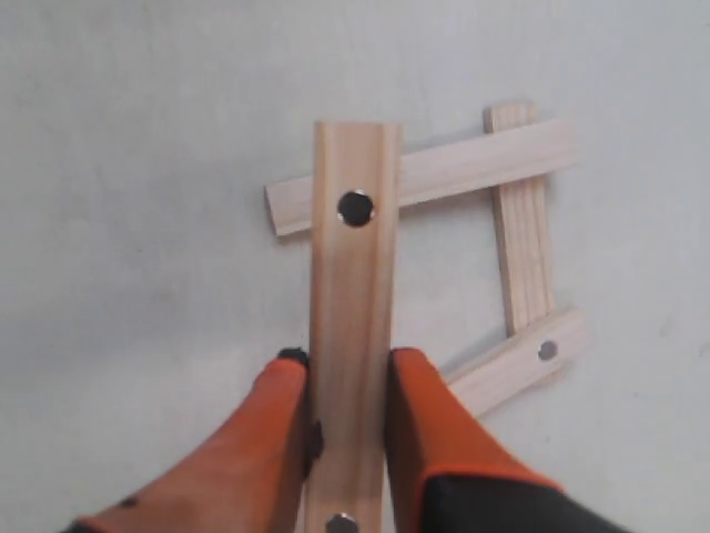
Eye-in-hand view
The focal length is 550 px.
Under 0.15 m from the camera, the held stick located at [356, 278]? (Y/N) Y.
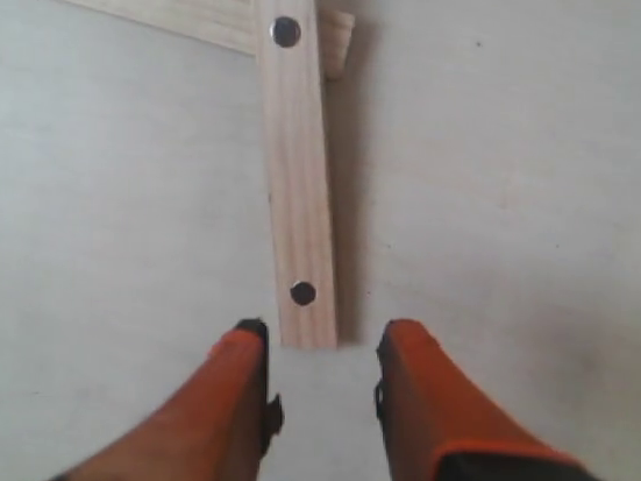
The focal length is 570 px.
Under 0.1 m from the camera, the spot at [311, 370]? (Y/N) N.
